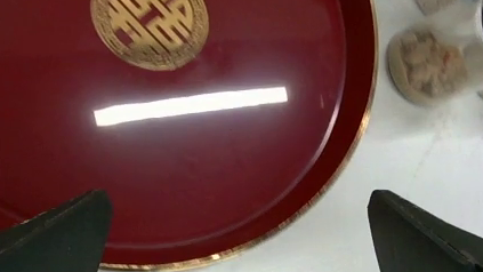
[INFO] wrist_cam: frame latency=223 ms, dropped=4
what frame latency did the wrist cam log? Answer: 223 ms
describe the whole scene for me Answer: A shiny dark red round tray or plate with a gold rim fills most of the view, with a gold emblem near the top and a bright strip of light reflected across it. It's on a white surface, with a blurry clear item holding something beige at the upper right. Two dark gripper fingers poke in from the bottom left and bottom right.
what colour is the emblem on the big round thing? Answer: Gold
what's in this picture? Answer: A glossy dark red round tray or plate with a gold rim and emblem sits on a white surface, with gripper fingers at the bottom corners.
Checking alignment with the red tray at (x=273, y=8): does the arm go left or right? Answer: Should be right.
